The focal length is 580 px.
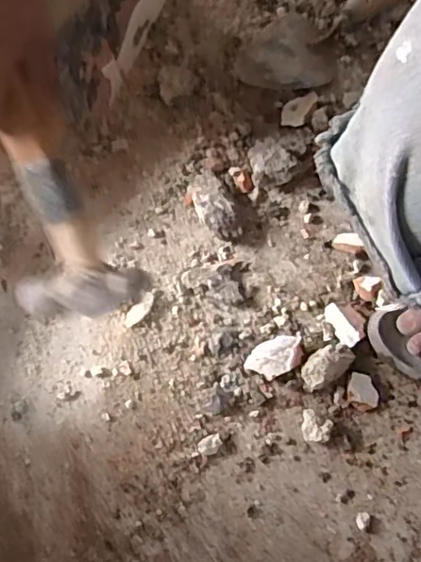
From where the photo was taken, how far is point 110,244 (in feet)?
2.180

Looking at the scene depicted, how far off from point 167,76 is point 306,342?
340mm

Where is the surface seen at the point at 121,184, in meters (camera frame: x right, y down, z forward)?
(-0.100, -0.107, 0.687)

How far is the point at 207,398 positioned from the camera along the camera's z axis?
1.927 ft

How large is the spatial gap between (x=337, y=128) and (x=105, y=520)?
464mm

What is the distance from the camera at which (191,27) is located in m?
0.741

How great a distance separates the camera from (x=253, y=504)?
551 mm

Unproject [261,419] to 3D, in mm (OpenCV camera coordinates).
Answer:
(52, 143, 577)

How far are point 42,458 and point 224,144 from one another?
39.7cm

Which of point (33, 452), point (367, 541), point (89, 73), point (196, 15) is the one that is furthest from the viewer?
point (196, 15)

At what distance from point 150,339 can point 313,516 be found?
24.9 cm

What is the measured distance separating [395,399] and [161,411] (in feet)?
0.791

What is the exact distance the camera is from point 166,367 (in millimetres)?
608

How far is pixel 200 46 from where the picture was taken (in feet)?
2.390

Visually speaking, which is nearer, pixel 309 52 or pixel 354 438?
pixel 354 438

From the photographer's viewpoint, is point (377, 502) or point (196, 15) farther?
point (196, 15)

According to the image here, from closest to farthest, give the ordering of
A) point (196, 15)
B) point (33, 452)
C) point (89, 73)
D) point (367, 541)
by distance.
point (367, 541) < point (33, 452) < point (89, 73) < point (196, 15)

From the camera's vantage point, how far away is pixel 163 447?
1.904 ft

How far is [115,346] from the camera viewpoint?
2.050ft

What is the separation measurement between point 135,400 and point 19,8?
35.7 centimetres

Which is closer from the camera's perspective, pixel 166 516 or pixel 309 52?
pixel 166 516

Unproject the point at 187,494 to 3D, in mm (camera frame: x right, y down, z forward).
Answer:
(-24, 215, 563)

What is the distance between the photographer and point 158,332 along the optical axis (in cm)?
62.2
